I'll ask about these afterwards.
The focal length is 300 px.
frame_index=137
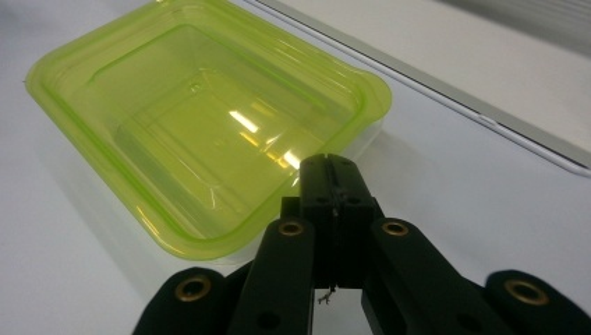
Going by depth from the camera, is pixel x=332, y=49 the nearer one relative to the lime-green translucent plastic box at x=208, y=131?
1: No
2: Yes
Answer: 1
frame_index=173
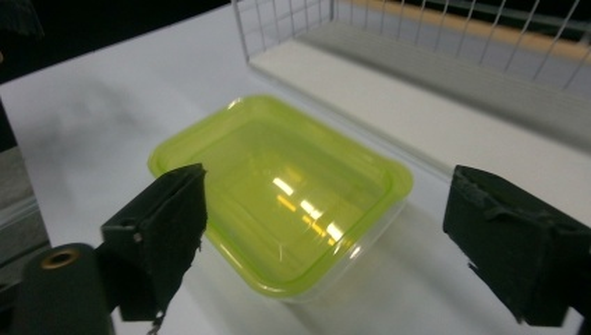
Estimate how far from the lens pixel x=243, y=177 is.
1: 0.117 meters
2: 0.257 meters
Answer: 2
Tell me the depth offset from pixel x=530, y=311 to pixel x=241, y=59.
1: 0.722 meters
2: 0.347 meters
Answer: 2
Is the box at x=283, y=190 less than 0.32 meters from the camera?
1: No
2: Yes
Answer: 2
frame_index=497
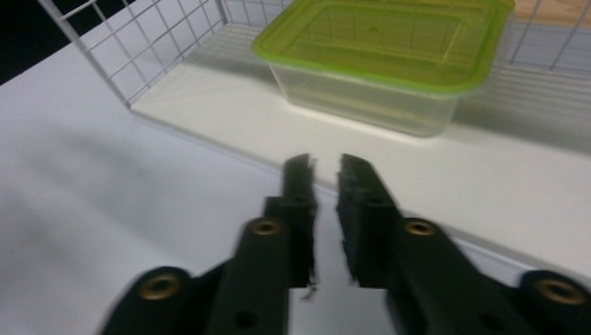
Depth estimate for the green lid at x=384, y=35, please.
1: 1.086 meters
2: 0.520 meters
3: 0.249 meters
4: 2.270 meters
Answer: 3
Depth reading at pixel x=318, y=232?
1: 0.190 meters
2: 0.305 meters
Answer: 1
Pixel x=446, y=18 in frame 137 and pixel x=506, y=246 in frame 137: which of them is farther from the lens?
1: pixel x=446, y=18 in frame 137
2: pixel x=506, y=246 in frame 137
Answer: 1
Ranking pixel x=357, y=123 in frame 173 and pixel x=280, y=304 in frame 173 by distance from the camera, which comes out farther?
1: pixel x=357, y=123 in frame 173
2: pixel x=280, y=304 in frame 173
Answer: 1
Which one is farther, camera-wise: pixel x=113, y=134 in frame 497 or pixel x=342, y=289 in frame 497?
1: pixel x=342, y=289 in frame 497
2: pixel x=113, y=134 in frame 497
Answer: 2
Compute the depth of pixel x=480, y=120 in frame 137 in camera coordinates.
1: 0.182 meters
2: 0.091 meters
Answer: 1
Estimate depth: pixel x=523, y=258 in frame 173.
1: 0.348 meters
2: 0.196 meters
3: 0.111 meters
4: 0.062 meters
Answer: 4
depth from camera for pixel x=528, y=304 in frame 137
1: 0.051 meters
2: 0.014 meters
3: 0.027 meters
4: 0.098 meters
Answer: 1
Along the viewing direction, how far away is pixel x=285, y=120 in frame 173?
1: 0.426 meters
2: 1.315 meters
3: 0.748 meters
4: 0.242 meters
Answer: 4
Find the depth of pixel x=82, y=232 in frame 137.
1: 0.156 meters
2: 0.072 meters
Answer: 1
